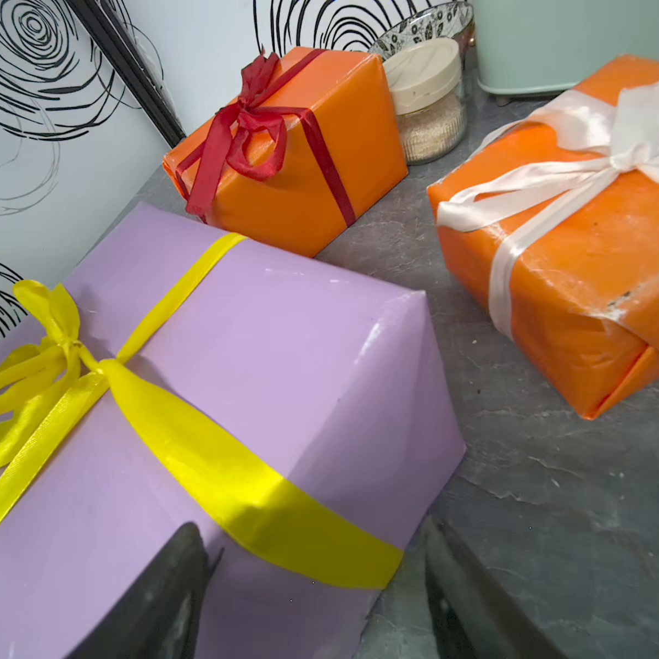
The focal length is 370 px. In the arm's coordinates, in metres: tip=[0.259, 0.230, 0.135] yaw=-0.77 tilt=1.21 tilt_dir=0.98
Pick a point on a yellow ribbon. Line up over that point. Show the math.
Yellow ribbon: at (288, 529)
Where the gripper would land: (421, 599)
Error right in the image ≈ -0.010 m
Error up in the image ≈ 0.004 m
Image right, in the arm's axes = (cos(yaw), sin(yaw)) = (cos(-0.77), sin(-0.77)) = (0.718, -0.696)
Image up, in the arm's axes = (-sin(yaw), cos(yaw)) = (0.696, 0.718)
Move = error right × image right + error up × image up = -0.010 × (0.718, -0.696) + 0.004 × (0.696, 0.718) = (-0.004, 0.010) m
Goal = tip + move = (0.259, 0.230) + (-0.004, 0.010) = (0.255, 0.240) m
Distance to move = √((-0.004)² + 0.010²) = 0.011 m
Lined up already (within 0.02 m)? 0.011 < 0.02, so yes
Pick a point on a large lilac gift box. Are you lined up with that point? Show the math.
Large lilac gift box: at (295, 346)
Where the gripper would land: (421, 599)
Error right in the image ≈ -0.002 m
Error up in the image ≈ 0.052 m
Image right, in the arm's axes = (cos(yaw), sin(yaw)) = (cos(-0.77), sin(-0.77)) = (0.718, -0.696)
Image up, in the arm's axes = (-sin(yaw), cos(yaw)) = (0.696, 0.718)
Move = error right × image right + error up × image up = -0.002 × (0.718, -0.696) + 0.052 × (0.696, 0.718) = (0.035, 0.039) m
Goal = tip + move = (0.259, 0.230) + (0.035, 0.039) = (0.294, 0.269) m
Distance to move = √(0.035² + 0.039²) = 0.052 m
Lined up (within 0.02 m)? 0.052 ≥ 0.02, so no
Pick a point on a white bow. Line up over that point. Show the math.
White bow: at (632, 131)
Where the gripper would land: (421, 599)
Error right in the image ≈ 0.146 m
Error up in the image ≈ 0.154 m
Image right, in the arm's axes = (cos(yaw), sin(yaw)) = (cos(-0.77), sin(-0.77)) = (0.718, -0.696)
Image up, in the arm's axes = (-sin(yaw), cos(yaw)) = (0.696, 0.718)
Move = error right × image right + error up × image up = 0.146 × (0.718, -0.696) + 0.154 × (0.696, 0.718) = (0.212, 0.009) m
Goal = tip + move = (0.259, 0.230) + (0.212, 0.009) = (0.471, 0.239) m
Distance to move = √(0.212² + 0.009²) = 0.212 m
Lined up already (within 0.02 m)? 0.212 ≥ 0.02, so no
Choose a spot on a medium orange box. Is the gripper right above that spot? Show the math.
Medium orange box: at (284, 211)
Where the gripper would land: (421, 599)
Error right in the image ≈ -0.056 m
Error up in the image ≈ 0.252 m
Image right, in the arm's axes = (cos(yaw), sin(yaw)) = (cos(-0.77), sin(-0.77)) = (0.718, -0.696)
Image up, in the arm's axes = (-sin(yaw), cos(yaw)) = (0.696, 0.718)
Move = error right × image right + error up × image up = -0.056 × (0.718, -0.696) + 0.252 × (0.696, 0.718) = (0.135, 0.220) m
Goal = tip + move = (0.259, 0.230) + (0.135, 0.220) = (0.394, 0.450) m
Distance to move = √(0.135² + 0.220²) = 0.258 m
Lined up (within 0.02 m)? 0.258 ≥ 0.02, so no
